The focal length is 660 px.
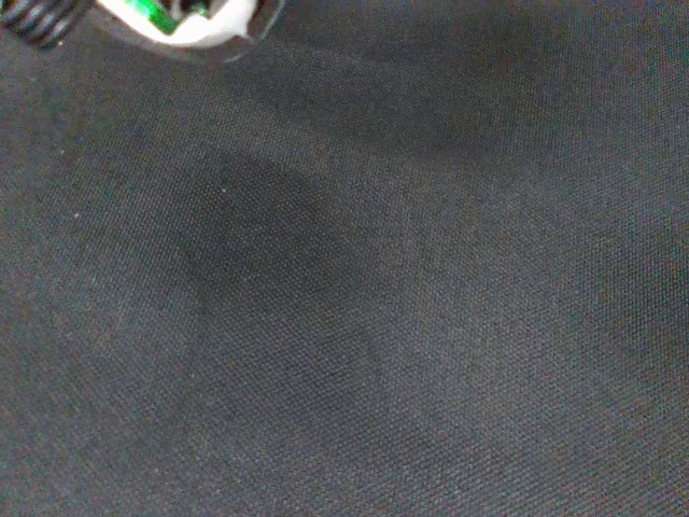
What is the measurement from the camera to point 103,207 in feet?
0.430

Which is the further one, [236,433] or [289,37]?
[289,37]

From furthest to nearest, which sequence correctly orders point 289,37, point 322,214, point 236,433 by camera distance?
point 289,37
point 322,214
point 236,433

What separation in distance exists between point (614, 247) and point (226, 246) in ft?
0.256

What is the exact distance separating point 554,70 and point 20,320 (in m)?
0.126

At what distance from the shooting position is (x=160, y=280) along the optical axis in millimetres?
125

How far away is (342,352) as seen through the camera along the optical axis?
12.1cm

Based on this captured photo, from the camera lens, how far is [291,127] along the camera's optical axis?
143 millimetres

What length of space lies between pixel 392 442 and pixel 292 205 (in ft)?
0.167

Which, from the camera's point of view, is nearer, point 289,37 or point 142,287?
point 142,287

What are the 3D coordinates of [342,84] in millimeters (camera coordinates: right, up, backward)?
(-1, 40, -149)

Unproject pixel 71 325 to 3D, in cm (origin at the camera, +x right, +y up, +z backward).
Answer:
(-5.0, -1.2, -12.0)

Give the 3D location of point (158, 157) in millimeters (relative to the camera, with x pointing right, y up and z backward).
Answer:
(-39, 21, -137)

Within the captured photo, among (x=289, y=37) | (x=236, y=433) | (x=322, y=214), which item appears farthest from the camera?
(x=289, y=37)

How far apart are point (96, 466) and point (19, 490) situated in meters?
0.012

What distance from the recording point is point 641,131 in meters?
0.148

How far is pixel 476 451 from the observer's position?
0.376ft

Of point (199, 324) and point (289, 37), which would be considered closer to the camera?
point (199, 324)

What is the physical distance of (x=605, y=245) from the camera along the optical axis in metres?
0.135

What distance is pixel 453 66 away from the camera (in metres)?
0.154

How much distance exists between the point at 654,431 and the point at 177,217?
0.098m

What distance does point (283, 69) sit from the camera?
150mm

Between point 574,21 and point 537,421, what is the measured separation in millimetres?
101
